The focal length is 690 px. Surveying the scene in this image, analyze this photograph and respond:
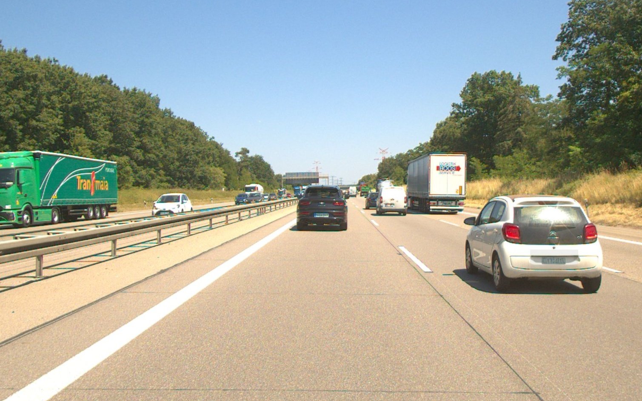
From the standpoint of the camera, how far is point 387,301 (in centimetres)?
959

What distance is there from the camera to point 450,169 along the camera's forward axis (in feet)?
150

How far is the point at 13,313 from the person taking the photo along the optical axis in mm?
8745

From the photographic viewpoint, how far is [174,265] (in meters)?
14.1

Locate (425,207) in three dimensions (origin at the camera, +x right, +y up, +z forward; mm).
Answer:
(7559, -476, 49355)

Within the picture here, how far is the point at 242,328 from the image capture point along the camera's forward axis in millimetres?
7760

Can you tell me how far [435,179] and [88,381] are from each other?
135ft

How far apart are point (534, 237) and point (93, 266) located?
8941 mm

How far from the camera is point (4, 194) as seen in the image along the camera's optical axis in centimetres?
3827

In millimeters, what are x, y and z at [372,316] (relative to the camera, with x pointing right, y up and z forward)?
(645, -1372, 8576)

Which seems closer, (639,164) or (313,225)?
(313,225)

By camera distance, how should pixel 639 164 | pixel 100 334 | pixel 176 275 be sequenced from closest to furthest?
pixel 100 334, pixel 176 275, pixel 639 164

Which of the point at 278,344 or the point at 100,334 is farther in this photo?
the point at 100,334

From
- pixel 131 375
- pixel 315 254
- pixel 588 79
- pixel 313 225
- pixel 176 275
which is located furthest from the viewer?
pixel 588 79

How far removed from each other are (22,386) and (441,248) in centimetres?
1421

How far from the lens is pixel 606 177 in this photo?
41.8 meters

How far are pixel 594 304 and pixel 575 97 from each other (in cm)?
5435

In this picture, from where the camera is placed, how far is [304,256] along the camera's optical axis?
16.2 metres

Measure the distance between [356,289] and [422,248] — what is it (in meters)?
8.15

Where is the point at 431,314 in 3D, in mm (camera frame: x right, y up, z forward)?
(1378, -1355, 8565)

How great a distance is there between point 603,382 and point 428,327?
248 centimetres

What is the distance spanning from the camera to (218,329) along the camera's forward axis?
765 centimetres

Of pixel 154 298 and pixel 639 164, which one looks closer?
pixel 154 298
